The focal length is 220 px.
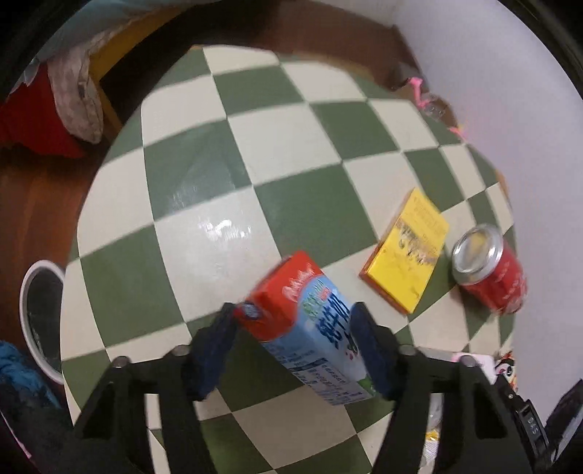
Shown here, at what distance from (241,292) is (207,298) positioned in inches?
0.93

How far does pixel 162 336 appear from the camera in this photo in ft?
0.420

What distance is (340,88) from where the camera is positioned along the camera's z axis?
204 millimetres

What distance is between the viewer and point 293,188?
6.60 inches

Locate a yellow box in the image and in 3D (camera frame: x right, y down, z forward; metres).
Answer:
(408, 255), at (0.092, 0.007, 0.164)

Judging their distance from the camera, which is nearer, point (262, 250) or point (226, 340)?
point (226, 340)

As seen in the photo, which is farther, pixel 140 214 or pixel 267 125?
pixel 267 125

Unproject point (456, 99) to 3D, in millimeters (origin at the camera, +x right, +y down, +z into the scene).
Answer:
(743, -676, 648)

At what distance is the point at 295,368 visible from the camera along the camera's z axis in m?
0.109

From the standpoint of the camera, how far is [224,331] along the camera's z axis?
89mm

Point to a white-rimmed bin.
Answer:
(40, 314)

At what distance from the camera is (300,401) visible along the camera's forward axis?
139 millimetres

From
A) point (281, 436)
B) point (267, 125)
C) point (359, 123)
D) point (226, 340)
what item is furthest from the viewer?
point (359, 123)

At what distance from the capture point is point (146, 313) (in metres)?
0.128

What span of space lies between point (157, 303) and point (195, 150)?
0.120m

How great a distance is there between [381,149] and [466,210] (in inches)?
5.37

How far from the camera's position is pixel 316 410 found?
5.49 inches

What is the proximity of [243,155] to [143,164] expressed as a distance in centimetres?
8.7

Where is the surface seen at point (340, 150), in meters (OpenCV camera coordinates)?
(0.042, -0.086, 0.184)
